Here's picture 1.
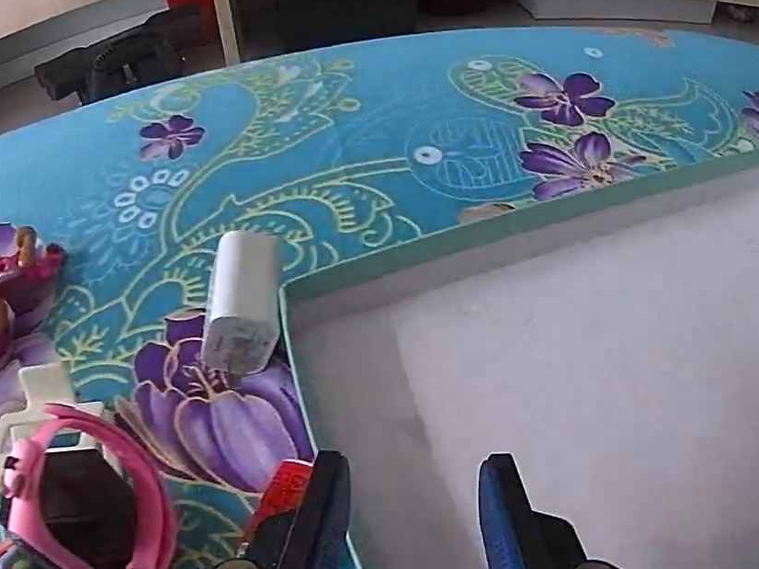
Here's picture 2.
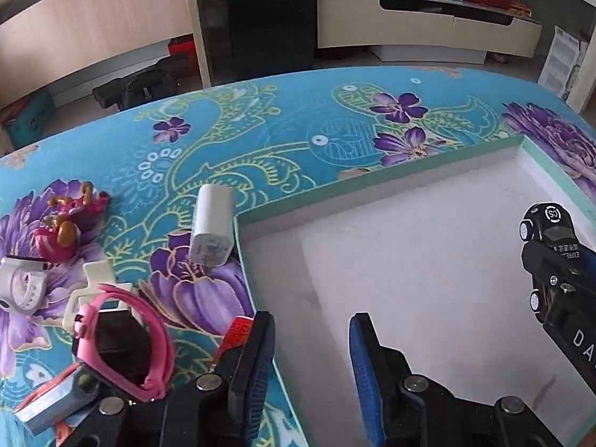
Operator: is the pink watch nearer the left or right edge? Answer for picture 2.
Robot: left
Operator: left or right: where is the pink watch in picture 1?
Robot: left
